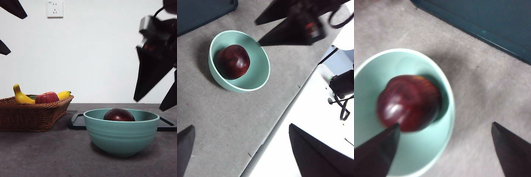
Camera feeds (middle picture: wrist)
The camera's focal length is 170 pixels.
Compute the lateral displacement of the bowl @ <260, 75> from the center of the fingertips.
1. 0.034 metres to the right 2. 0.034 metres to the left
1
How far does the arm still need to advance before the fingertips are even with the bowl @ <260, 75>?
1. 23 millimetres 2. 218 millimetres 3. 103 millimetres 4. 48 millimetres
2
